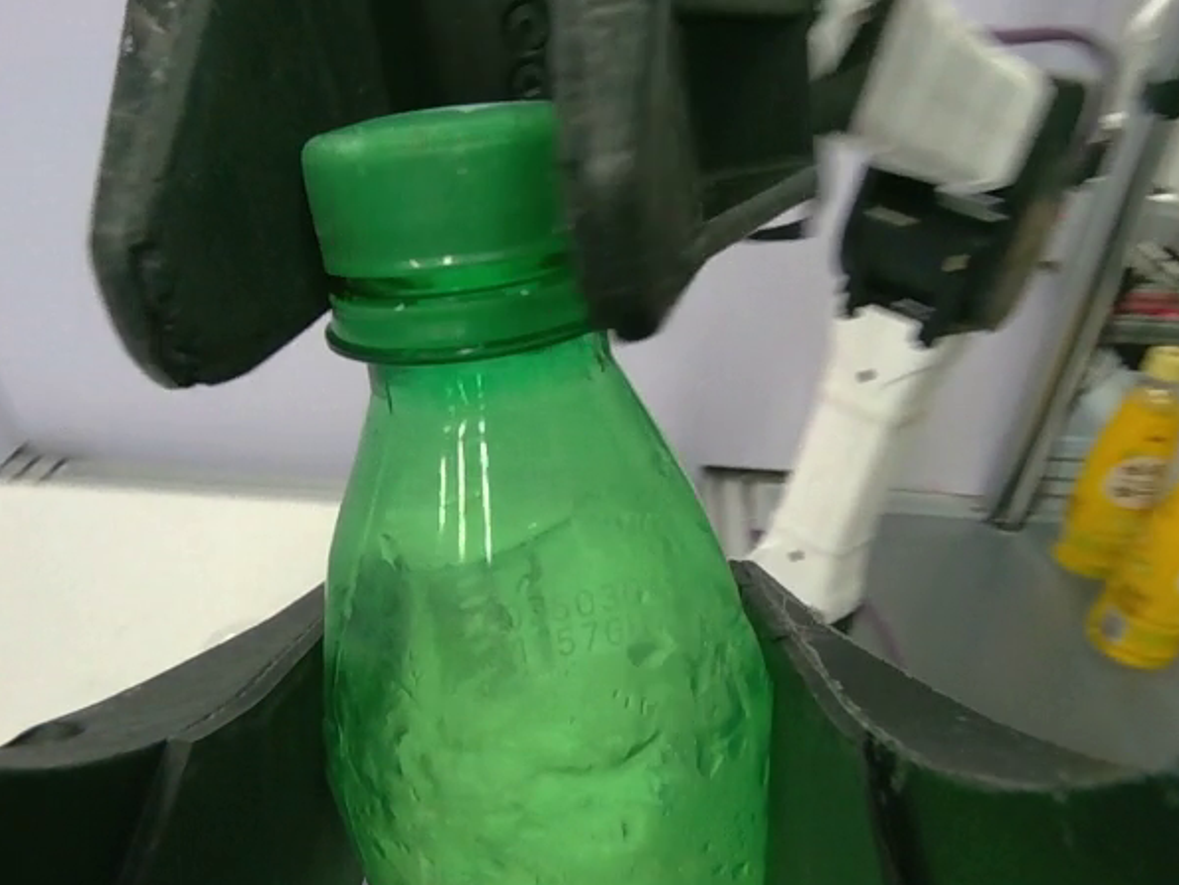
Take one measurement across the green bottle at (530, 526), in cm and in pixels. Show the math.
True span ≈ 4.2 cm
Endpoints: (337, 535), (704, 519)
Apparent span = √((704 − 337)² + (535 − 519)²) = 367 px
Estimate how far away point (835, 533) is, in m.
0.517
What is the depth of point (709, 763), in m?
0.093
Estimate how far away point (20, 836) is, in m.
0.050
